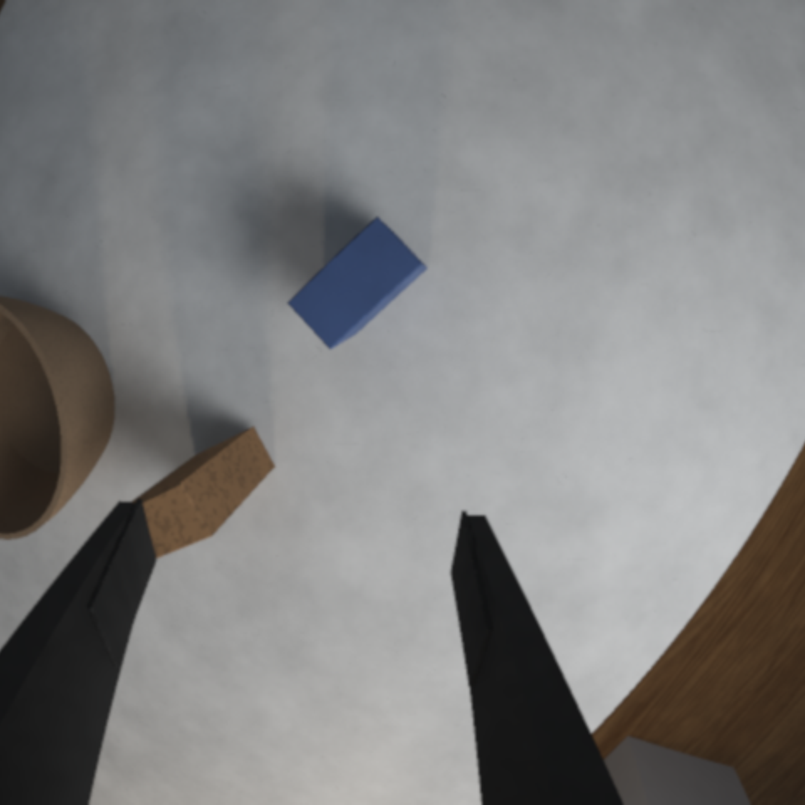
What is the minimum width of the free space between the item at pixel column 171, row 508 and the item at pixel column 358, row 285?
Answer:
8.8 cm
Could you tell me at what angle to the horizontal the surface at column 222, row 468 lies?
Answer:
90°
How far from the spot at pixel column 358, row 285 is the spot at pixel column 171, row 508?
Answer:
13.5 cm
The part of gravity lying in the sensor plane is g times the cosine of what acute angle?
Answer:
77°
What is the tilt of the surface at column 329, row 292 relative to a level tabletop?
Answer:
0°
